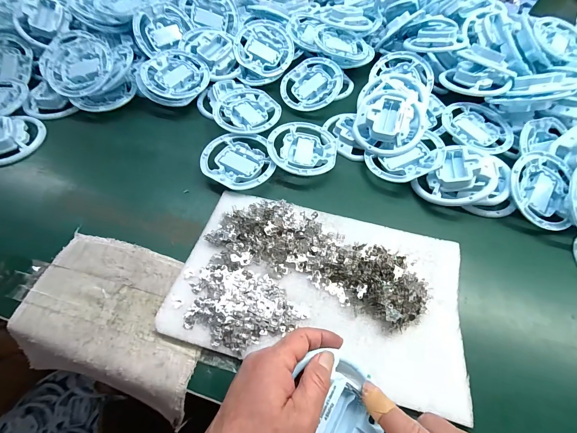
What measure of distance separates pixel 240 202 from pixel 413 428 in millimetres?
281

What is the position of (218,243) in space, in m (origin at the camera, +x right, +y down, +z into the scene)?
(-0.082, 0.032, 0.326)

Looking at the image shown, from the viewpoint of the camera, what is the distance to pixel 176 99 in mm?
451

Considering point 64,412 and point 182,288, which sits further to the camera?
point 64,412

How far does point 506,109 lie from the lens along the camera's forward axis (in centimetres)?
43.7

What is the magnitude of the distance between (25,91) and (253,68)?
1.303 ft

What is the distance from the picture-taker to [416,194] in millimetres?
397

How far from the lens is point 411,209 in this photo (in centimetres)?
39.0

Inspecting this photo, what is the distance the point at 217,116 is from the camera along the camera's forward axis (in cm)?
43.6

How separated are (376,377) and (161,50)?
0.602 metres

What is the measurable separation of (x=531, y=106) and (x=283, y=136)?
1.235ft

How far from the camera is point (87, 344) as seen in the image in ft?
0.910

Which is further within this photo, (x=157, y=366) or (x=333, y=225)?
(x=333, y=225)

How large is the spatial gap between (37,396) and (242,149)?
2.697ft

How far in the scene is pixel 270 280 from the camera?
1.011ft

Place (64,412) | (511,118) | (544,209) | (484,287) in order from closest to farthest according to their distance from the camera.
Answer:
1. (484,287)
2. (544,209)
3. (511,118)
4. (64,412)

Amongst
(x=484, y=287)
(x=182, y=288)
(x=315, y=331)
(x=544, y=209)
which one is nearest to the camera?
(x=315, y=331)

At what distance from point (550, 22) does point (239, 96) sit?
0.600 metres

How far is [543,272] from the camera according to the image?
348mm

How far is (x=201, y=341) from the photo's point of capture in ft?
0.897

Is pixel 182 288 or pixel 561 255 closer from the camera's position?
pixel 182 288

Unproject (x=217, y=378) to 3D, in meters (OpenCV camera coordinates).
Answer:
(-0.069, 0.158, 0.269)

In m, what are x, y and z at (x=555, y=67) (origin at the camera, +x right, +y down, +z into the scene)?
(0.462, -0.258, 0.479)
